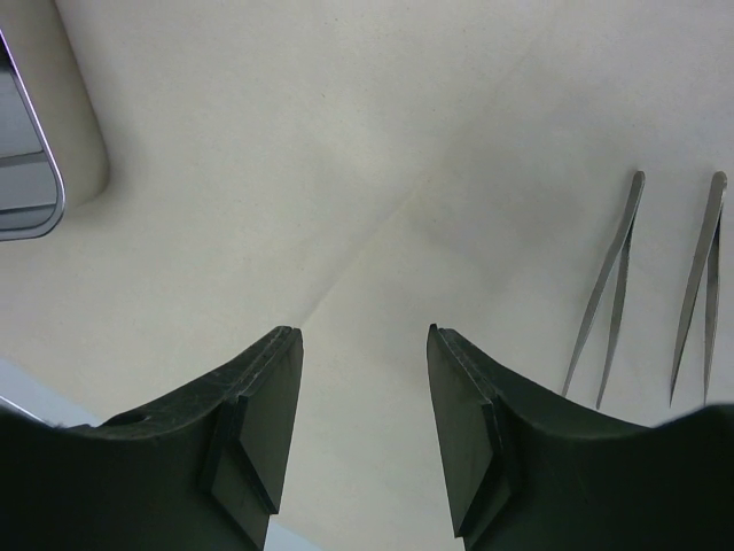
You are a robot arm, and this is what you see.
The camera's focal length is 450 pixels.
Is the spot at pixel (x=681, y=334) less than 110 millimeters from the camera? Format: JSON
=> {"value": false}
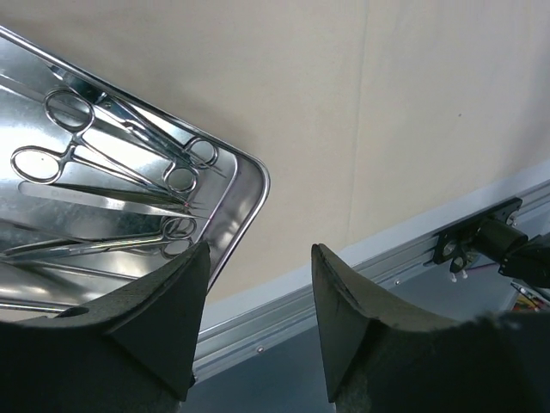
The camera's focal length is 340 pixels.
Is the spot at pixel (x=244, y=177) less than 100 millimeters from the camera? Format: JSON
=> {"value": false}
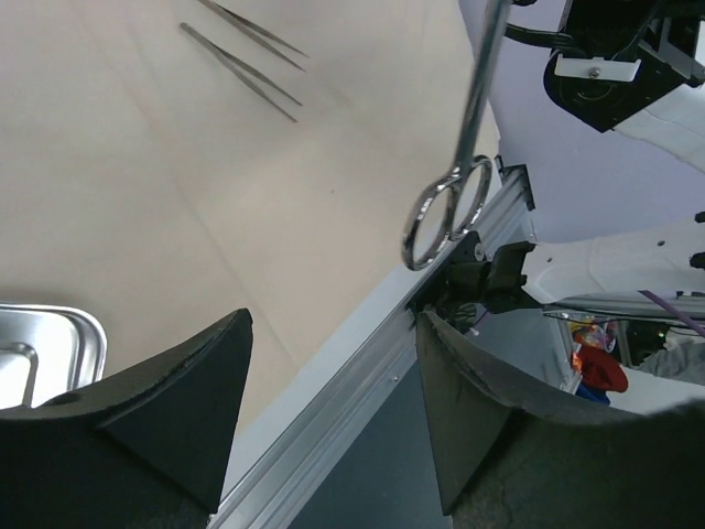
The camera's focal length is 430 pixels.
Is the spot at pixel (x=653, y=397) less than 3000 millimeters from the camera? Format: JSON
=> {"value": true}
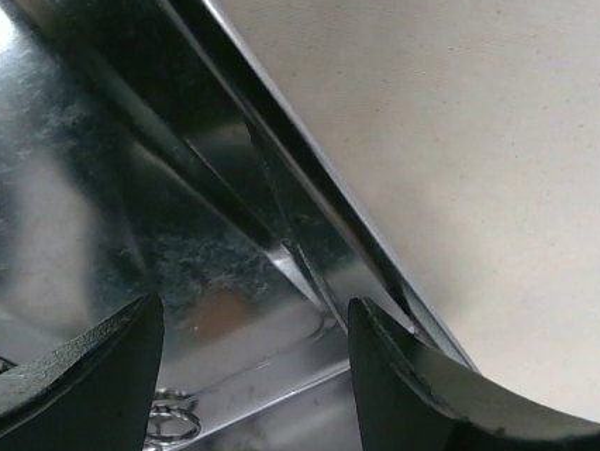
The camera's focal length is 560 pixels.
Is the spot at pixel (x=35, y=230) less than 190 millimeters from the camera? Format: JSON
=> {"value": true}
